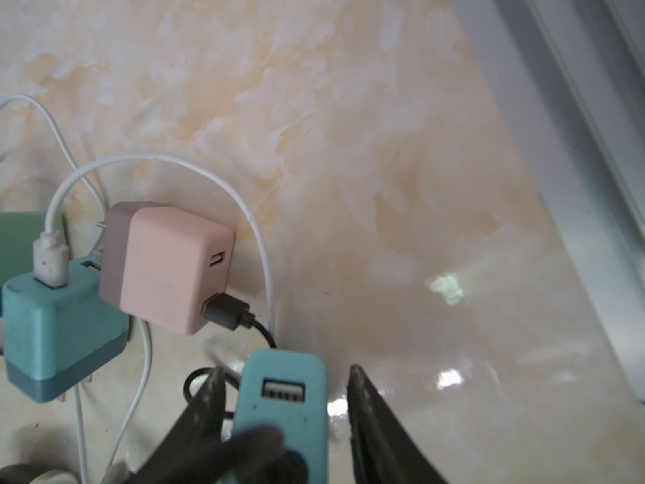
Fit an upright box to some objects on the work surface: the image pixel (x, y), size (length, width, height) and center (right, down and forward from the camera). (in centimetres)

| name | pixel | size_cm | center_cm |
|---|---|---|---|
| pink usb charger | [161, 265] | [4.5, 4.1, 2.7] | [-6.2, 0.7, 10.8] |

